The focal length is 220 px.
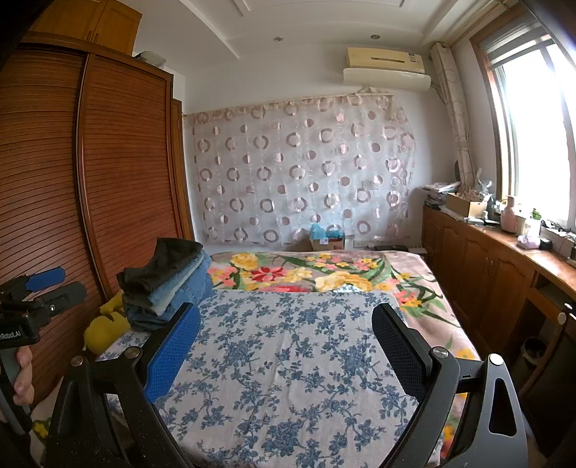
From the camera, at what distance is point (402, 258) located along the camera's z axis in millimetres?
1421

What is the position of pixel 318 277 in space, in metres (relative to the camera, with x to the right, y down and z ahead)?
(0.169, 0.233, 1.236)

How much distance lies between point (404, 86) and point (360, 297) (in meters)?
2.132

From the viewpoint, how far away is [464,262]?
132.5cm

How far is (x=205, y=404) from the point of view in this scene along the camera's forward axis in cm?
28.9

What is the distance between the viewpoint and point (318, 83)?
1.859m

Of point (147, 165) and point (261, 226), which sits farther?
point (261, 226)

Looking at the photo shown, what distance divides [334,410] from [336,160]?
2.037 m

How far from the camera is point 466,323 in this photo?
1.186m

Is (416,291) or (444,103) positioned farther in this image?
(444,103)

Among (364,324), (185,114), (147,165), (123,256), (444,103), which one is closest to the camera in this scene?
(364,324)

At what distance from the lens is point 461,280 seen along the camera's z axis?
1330 mm

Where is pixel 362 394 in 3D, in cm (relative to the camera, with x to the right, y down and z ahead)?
(12.2, 25.4, 29.1)

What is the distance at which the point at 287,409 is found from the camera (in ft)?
0.914

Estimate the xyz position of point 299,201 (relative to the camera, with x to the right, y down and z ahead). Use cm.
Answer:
(10.7, -30.7, 219.1)

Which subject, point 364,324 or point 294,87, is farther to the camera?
point 294,87

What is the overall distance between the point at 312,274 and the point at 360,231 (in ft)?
3.543

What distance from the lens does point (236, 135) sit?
2095 mm

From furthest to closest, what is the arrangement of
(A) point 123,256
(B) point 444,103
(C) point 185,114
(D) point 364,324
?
(C) point 185,114, (B) point 444,103, (A) point 123,256, (D) point 364,324

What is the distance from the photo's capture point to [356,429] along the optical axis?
23.1 centimetres

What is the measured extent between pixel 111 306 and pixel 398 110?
2.484m

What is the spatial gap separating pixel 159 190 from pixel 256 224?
3.975 ft

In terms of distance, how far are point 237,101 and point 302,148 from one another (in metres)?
0.836
